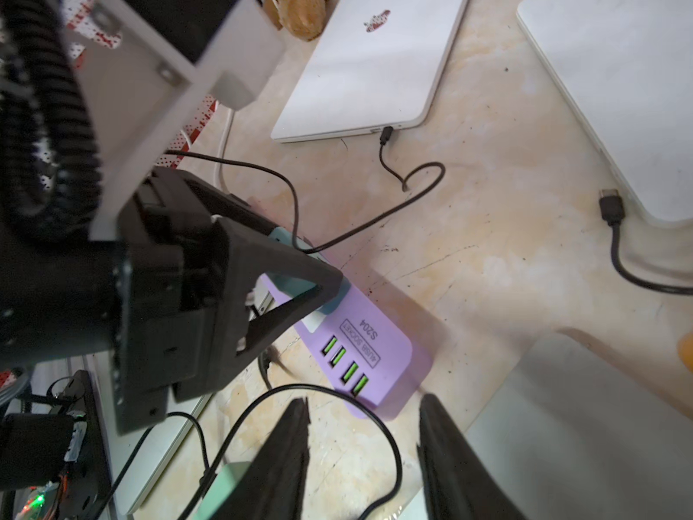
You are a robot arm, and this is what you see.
**End effector frame, image vertical: up or down toward the silver laptop at (367, 85)?
(A) down
(B) up**
B

**How much farther forward along the approach axis is the purple power strip at (396, 365) than the fingertips?
(A) 0.160 meters
(B) 0.029 meters
(C) 0.051 meters
(D) 0.091 meters**
C

**left or right of the jaws: the purple power strip at (396, 365)
(A) right
(B) left**
A

**Estimate the left/right move needed to align the gripper with the silver laptop at (367, 85).**
0.005 meters to the right

